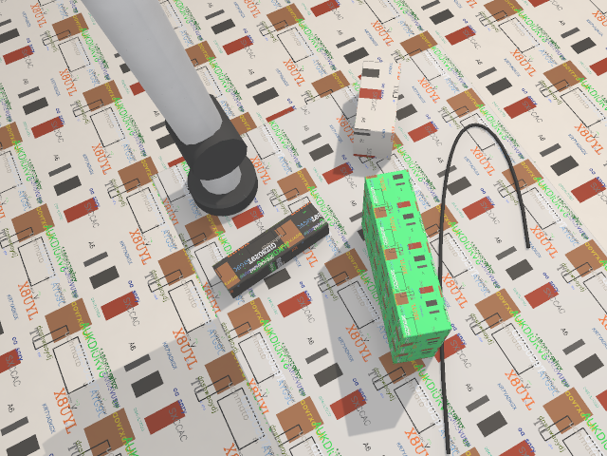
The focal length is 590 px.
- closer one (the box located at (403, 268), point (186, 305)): The box located at (403, 268).
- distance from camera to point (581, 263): 0.864 m.
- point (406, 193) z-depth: 0.759 m.
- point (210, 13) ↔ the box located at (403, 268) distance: 1.471 m.
